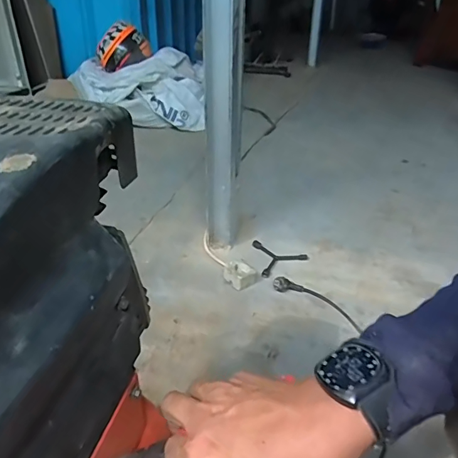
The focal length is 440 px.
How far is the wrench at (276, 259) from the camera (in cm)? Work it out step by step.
Edges: (252, 243), (308, 259)
Actual size across the view ≈ 15.7 cm
Size in the image = sqrt((308 - 252)^2 + (259 - 243)^2) = 58 px
Distance from the camera = focal length * actual size / size in the image = 440 * 15.7 / 58 = 119.1 cm
